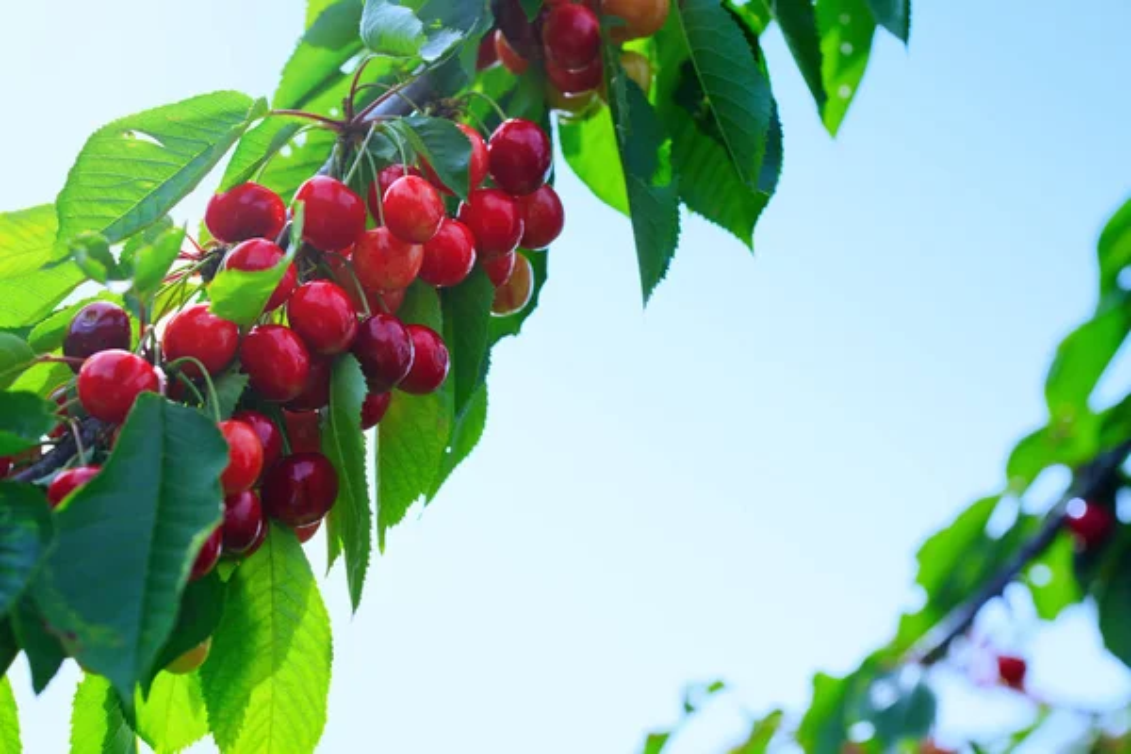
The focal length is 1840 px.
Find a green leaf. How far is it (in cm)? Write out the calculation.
Position in the image: (155, 532)
Endpoints: (87, 664), (185, 408)
Size in the image = √((185 − 87)² + (664 − 408)²) = 274 px
Physical size ≈ 6.0 cm
Distance from the camera = focal length × physical size ÷ size in the image = 1840 × 6.0 ÷ 274 = 40.3 cm
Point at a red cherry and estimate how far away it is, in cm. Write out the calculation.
Position in the image: (245, 213)
Endpoints: (204, 217), (285, 210)
Size in the image = √((285 − 204)² + (217 − 210)²) = 81 px
Physical size ≈ 2.4 cm
Distance from the camera = focal length × physical size ÷ size in the image = 1840 × 2.4 ÷ 81 = 54.5 cm
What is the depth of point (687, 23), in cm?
64.8
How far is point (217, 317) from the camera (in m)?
0.488
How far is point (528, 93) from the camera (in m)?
0.660
